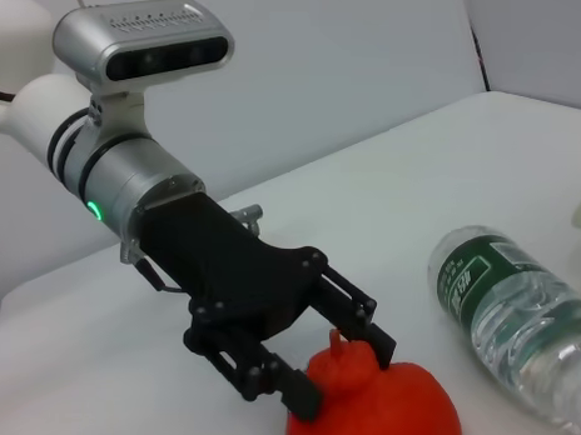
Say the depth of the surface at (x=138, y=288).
Approx. 702 mm.

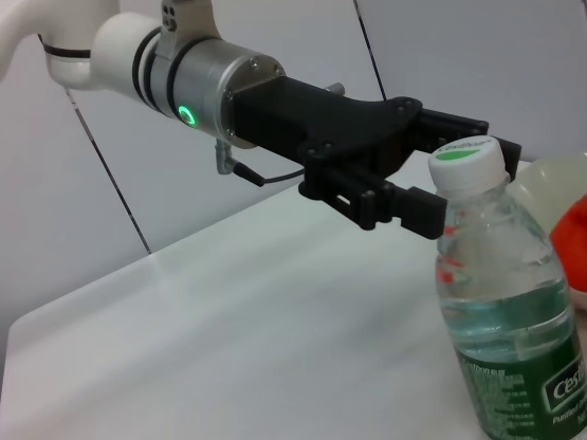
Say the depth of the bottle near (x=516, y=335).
Approx. 295 mm.

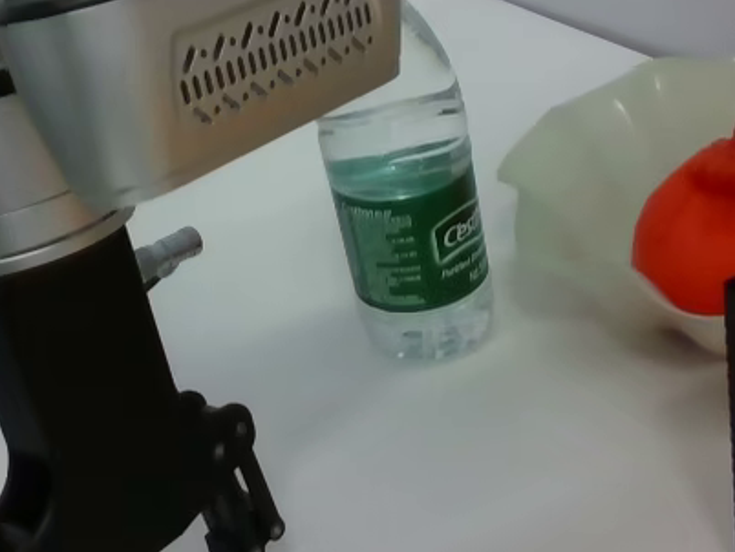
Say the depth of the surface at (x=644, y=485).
Approx. 396 mm.

